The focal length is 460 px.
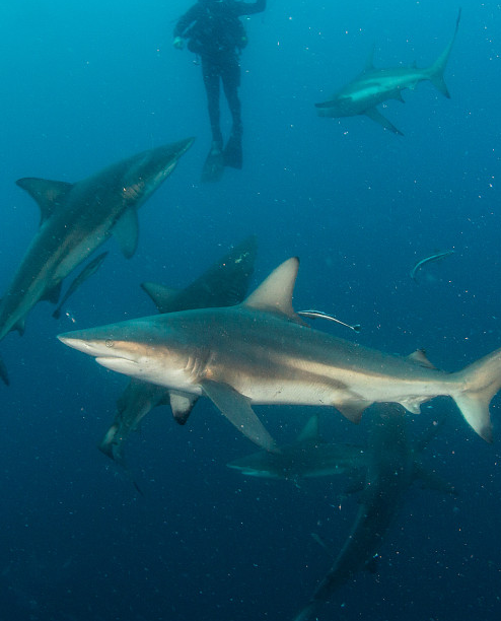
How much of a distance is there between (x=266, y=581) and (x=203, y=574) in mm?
1455

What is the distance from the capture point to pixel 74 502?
41.7ft

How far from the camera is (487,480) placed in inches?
446

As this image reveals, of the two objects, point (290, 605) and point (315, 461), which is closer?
point (315, 461)

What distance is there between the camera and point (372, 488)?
20.4ft

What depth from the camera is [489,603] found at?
1024 cm

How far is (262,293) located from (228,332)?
578mm

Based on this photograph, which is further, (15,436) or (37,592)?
(15,436)

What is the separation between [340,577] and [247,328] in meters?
4.30

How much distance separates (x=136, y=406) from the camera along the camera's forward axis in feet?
15.2

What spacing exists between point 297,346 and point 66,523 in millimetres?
11747

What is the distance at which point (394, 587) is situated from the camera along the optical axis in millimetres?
10253

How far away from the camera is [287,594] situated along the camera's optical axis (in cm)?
1031

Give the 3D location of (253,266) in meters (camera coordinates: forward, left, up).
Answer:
(6.29, -0.03, 0.62)

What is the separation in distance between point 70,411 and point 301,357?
1388 cm

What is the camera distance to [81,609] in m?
11.1

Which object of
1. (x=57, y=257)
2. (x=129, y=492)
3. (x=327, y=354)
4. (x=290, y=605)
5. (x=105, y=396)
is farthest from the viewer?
(x=105, y=396)

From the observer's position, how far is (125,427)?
4.64 m

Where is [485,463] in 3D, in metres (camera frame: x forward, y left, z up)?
(11.45, -5.70, -3.68)

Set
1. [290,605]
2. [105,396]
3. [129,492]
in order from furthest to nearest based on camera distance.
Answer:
[105,396], [129,492], [290,605]

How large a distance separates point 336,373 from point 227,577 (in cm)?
909

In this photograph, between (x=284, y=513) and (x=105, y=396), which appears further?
(x=105, y=396)

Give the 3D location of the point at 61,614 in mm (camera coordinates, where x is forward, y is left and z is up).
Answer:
(11243, 4459, -7119)
